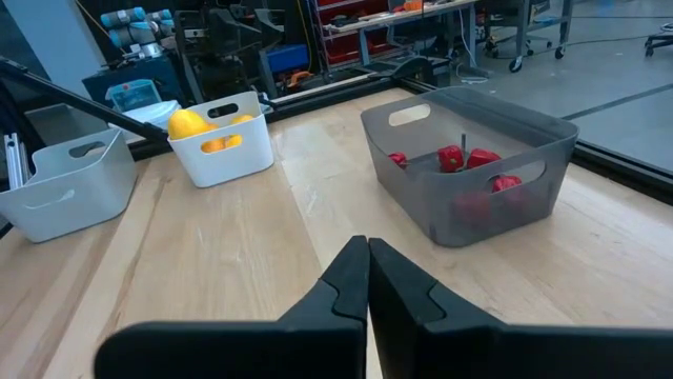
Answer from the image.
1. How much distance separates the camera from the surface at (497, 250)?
28.6 cm
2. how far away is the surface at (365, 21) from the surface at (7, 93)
316.9 cm
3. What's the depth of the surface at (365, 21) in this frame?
326.0 cm
